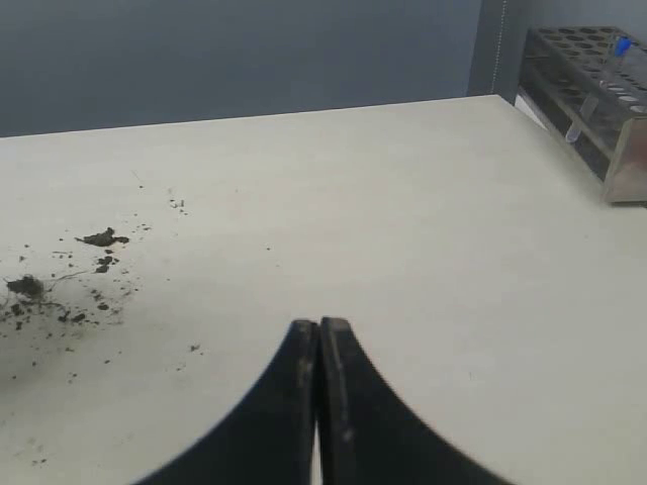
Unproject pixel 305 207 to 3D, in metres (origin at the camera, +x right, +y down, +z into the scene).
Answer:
(-0.015, -0.014, 0.489)

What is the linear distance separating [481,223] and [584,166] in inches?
5.52

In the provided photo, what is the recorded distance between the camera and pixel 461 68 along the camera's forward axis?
3.305 ft

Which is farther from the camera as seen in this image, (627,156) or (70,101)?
(70,101)

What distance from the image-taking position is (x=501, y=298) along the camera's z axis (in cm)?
37.8

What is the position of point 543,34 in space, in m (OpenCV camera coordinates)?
(0.272, -0.229, 0.617)

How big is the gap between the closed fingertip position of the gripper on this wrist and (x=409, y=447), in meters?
0.054

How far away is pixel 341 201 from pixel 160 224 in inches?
6.89

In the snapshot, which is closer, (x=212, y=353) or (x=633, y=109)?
(x=212, y=353)

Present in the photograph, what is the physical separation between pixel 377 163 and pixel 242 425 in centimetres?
50.0

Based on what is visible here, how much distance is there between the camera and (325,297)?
384 millimetres

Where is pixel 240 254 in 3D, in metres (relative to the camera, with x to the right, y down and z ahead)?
(-0.070, 0.028, 0.431)

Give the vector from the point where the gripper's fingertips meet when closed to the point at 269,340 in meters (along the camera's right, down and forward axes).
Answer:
(-0.036, 0.052, 0.230)

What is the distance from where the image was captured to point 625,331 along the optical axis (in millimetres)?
349

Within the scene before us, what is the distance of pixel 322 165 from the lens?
0.559 m

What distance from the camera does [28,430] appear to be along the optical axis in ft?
0.976

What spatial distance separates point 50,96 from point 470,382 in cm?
81.1

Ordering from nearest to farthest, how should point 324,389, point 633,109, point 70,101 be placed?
point 324,389
point 633,109
point 70,101

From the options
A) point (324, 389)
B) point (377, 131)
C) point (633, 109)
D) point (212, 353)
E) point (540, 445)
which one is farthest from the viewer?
point (377, 131)

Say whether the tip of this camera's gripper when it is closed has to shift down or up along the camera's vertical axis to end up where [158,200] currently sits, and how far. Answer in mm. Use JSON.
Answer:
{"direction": "up", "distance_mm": 53}

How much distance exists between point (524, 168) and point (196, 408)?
414 millimetres

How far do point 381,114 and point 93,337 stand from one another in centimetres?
45.7

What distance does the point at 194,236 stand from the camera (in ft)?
1.486

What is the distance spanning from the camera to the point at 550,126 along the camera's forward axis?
58.3 cm

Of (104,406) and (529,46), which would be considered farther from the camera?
(529,46)

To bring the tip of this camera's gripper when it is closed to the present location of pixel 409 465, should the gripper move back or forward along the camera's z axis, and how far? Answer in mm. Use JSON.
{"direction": "back", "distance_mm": 58}

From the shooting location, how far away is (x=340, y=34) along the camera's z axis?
2.962ft
